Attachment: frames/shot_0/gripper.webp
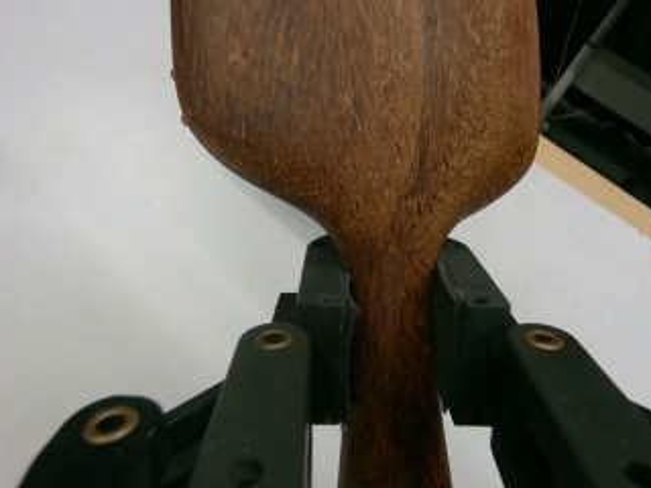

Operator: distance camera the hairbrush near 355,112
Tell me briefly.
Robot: Roughly 3.2in from the viewpoint.
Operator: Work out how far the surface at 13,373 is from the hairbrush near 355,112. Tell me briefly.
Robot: Best guess: 8.2in.
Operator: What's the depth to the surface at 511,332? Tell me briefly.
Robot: Roughly 2.8in.
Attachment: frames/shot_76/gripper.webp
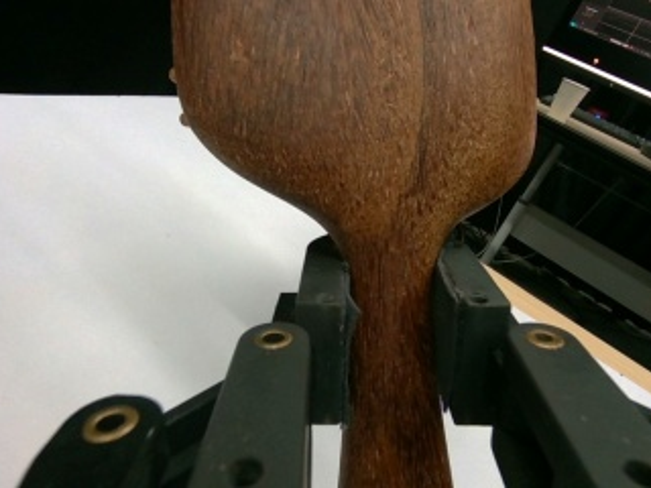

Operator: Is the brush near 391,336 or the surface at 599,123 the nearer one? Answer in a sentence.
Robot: The brush near 391,336 is the nearer one.
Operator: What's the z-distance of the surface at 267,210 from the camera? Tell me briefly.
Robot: Roughly 17.2in.
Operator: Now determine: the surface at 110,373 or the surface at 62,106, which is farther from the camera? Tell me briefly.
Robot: The surface at 62,106.
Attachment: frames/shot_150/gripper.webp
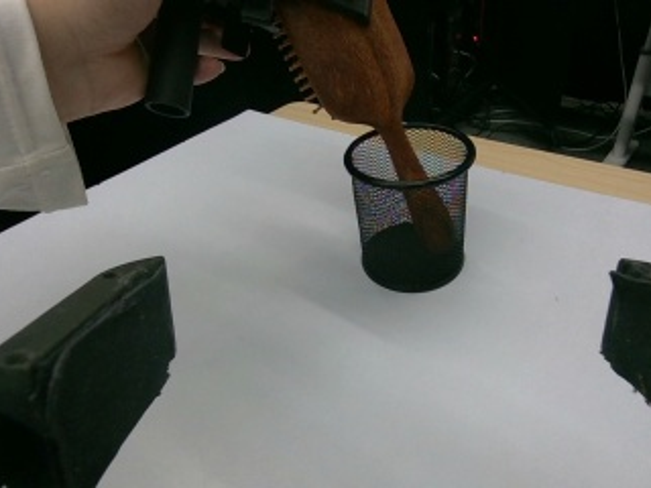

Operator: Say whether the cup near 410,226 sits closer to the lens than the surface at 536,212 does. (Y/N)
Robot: Y.
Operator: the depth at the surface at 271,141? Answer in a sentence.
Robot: The camera is 22.7in from the surface at 271,141.
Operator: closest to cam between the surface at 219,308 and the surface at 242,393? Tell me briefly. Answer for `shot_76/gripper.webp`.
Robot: The surface at 242,393, by the look of it.
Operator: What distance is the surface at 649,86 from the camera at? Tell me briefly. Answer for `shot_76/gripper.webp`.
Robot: About 64.0in.
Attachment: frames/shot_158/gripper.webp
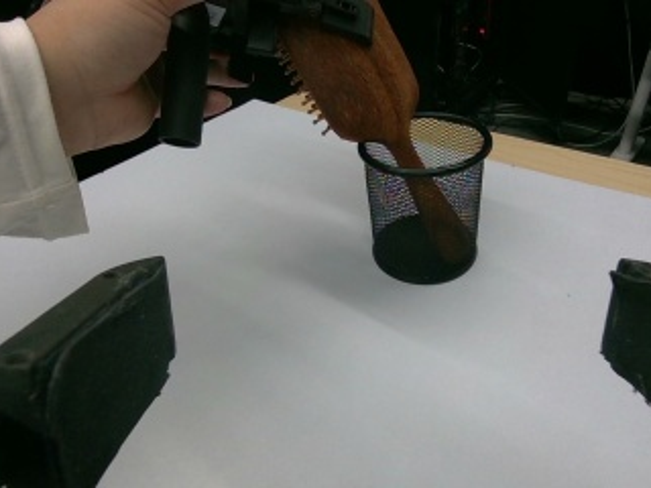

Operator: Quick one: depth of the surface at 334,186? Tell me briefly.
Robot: About 17.7in.
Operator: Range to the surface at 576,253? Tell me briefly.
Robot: 13.0in.
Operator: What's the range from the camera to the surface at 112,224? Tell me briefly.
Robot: Somewhere near 17.7in.
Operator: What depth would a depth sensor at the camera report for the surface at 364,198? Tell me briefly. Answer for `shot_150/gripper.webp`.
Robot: Roughly 11.9in from the viewpoint.
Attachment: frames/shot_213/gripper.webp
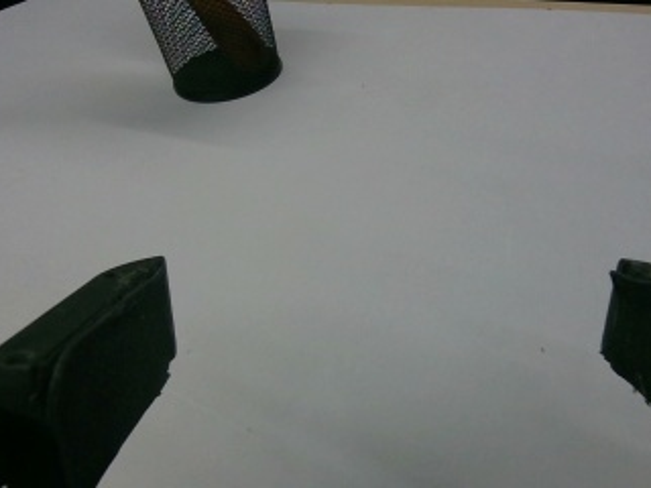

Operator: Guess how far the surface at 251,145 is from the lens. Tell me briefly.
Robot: Close to 10.7in.
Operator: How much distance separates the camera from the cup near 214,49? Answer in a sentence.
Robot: It's roughly 11.4in from the lens.
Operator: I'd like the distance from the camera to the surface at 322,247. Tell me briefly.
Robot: Approximately 8.1in.
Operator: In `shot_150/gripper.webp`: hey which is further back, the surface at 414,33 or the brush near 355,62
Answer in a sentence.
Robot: The surface at 414,33 is deeper.
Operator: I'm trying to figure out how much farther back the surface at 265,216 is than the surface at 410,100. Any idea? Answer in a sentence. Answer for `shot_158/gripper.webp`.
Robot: It's 5.0in farther away.
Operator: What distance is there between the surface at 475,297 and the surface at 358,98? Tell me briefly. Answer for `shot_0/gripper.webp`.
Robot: Roughly 1.6in in a straight line.
